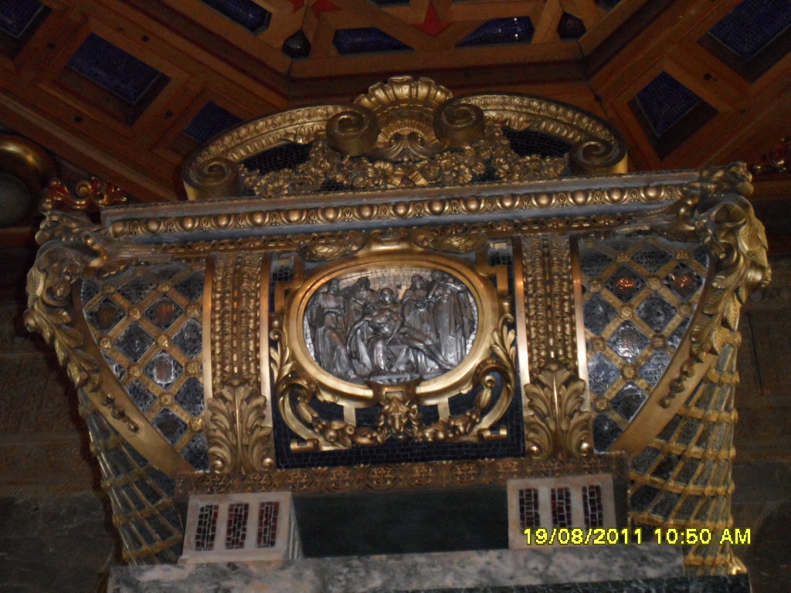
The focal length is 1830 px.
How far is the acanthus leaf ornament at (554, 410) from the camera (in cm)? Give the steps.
Endpoints: (554, 362), (554, 458)
Real size ≈ 27.3 cm
Size in the image = 458 - 362 = 96 px
Distance = focal length · real size / size in the image = 1830 · 27.3 / 96 = 520.4 cm
